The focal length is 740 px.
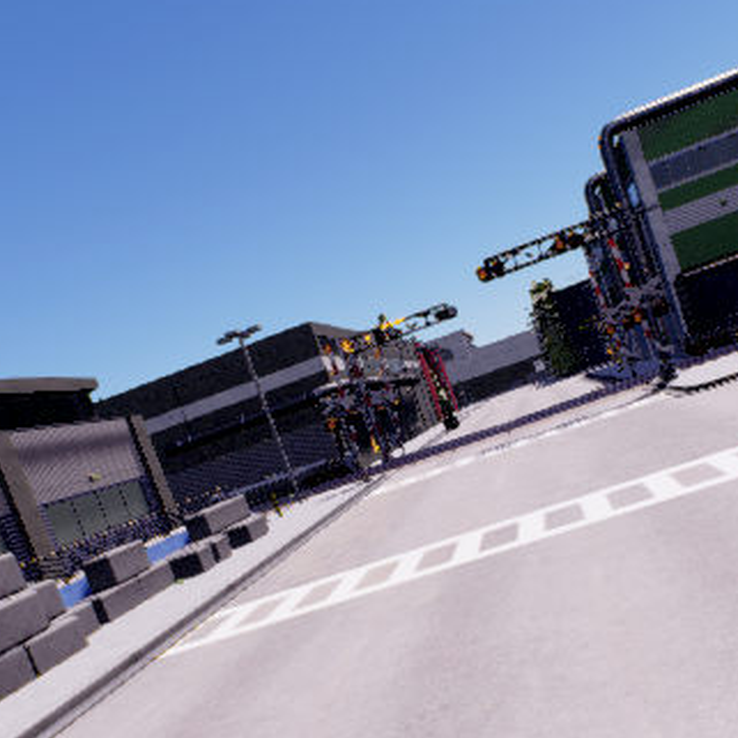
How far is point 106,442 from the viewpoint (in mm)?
29379

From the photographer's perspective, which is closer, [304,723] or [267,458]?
[304,723]

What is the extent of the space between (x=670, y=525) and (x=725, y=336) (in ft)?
114

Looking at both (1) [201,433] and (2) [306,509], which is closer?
(2) [306,509]

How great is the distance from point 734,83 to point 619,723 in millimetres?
50666

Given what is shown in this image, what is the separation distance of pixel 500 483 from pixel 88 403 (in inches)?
1125

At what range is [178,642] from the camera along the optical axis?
53.0 ft

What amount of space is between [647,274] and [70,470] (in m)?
28.1

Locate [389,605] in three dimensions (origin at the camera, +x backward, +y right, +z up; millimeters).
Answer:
(-12647, 379, -4255)

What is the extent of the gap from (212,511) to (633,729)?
2517cm

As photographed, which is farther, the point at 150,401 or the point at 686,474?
the point at 150,401

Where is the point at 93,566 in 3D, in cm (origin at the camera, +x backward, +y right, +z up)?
(-2235, -819, -607)

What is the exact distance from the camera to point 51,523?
24.9 meters

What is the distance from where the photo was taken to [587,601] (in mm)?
9152

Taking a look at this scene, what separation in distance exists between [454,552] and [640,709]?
30.2ft

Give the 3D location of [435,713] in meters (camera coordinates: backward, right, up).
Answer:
(-7.42, 0.71, -3.71)

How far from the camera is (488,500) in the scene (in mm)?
20416

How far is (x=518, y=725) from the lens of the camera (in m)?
6.47

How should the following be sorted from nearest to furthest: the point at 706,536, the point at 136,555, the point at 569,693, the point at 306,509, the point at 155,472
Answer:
the point at 569,693, the point at 706,536, the point at 136,555, the point at 155,472, the point at 306,509

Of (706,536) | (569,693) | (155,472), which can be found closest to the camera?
(569,693)

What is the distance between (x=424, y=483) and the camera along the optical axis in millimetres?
30831

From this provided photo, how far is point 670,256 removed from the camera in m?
46.8

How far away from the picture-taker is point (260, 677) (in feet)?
36.6
